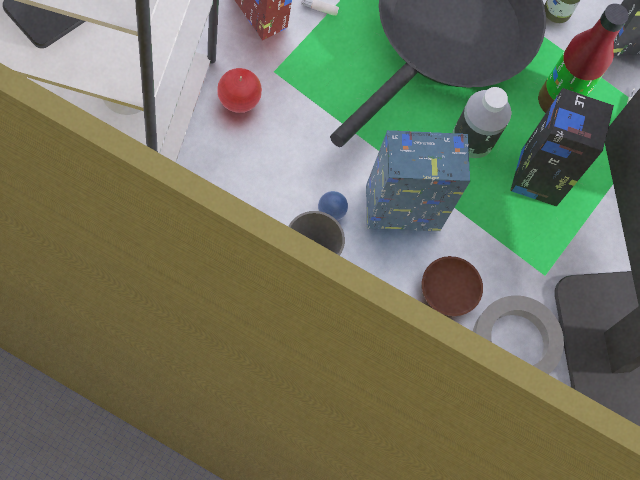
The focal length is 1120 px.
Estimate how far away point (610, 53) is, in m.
1.44
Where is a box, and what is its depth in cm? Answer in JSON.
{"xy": [417, 180], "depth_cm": 134.4}
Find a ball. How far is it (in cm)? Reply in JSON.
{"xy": [333, 204], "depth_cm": 146.1}
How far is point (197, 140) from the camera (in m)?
1.51
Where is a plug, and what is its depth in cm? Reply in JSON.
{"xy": [321, 6], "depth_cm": 159.3}
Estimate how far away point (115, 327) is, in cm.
141.9
